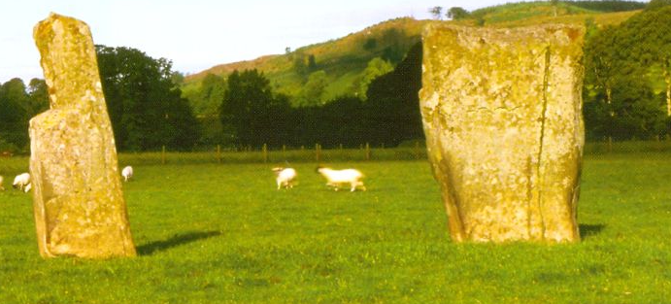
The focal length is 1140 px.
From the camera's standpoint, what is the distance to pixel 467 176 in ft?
57.2

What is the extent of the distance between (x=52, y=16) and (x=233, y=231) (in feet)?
23.0

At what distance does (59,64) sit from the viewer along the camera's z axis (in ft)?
57.6

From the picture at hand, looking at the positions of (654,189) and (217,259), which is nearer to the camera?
(217,259)

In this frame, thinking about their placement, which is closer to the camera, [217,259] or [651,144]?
[217,259]

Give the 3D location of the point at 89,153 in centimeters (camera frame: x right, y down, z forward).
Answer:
(-375, 3, 1735)

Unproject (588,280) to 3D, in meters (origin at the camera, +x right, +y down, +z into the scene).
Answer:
(3.20, 1.62, 14.37)

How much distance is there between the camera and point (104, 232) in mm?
17428

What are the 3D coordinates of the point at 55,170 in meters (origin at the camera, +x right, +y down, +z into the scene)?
(-4.24, 0.28, 17.24)

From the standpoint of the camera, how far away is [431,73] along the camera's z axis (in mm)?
17741

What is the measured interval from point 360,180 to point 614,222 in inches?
700

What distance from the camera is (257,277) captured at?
50.5 feet

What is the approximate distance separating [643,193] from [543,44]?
50.9 feet

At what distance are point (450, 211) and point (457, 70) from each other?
2.21 meters

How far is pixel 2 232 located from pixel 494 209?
461 inches

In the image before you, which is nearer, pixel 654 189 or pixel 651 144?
pixel 654 189

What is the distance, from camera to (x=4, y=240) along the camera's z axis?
874 inches

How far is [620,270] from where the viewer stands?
48.9 feet

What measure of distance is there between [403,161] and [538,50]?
4764 cm

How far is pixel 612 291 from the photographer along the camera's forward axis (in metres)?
13.6

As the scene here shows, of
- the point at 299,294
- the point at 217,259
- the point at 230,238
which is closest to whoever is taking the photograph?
the point at 299,294

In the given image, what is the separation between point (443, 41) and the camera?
57.8 feet

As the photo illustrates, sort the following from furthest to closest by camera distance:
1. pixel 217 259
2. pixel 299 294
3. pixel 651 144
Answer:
pixel 651 144 → pixel 217 259 → pixel 299 294
